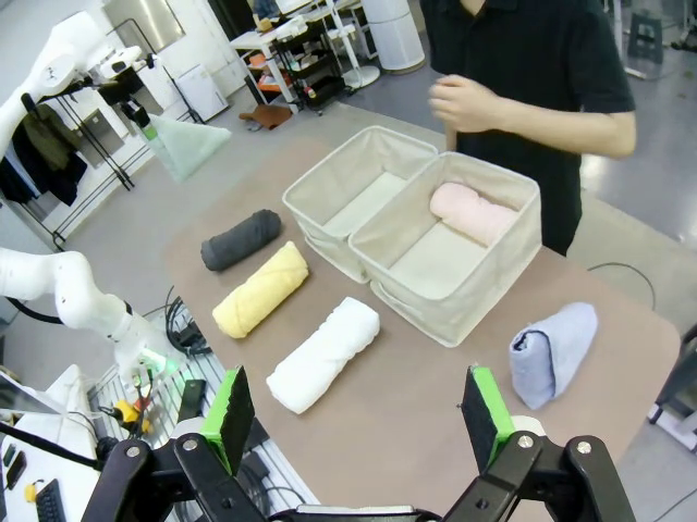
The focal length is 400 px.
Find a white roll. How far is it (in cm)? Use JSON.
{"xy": [303, 375], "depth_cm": 61.8}
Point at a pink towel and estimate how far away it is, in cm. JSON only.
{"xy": [459, 206], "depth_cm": 71.5}
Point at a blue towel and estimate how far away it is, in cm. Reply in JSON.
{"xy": [548, 352], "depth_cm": 43.5}
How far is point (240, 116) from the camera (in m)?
3.595
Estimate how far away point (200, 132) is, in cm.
85.3
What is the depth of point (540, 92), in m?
0.589
